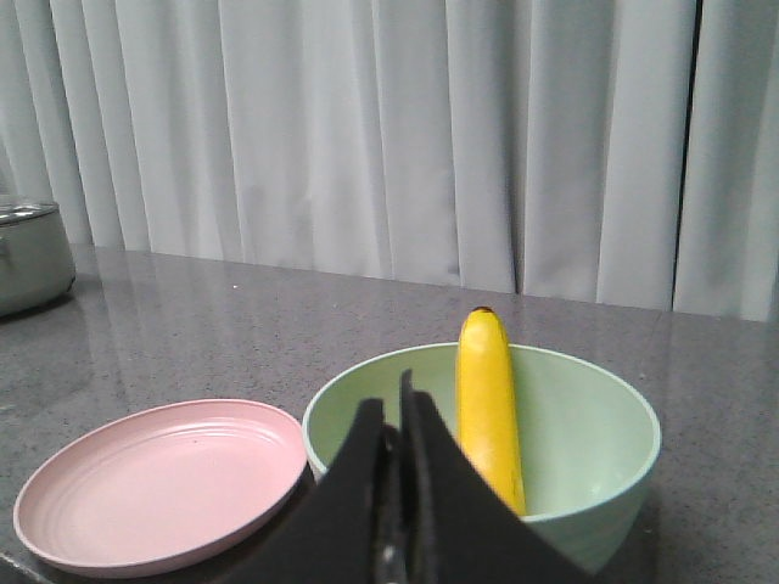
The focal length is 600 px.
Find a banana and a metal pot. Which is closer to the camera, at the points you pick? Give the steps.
Banana: pixel (488, 409), depth ≈ 38.7 cm
Metal pot: pixel (32, 256), depth ≈ 88.5 cm
Comparison: 38.7 < 88.5
Closer: banana
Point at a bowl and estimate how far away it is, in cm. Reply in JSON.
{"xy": [583, 437], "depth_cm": 39.5}
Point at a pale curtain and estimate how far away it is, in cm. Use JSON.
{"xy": [366, 134], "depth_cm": 89.5}
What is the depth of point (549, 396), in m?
0.42
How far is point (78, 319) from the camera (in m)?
0.86
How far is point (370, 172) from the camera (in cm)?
91.3
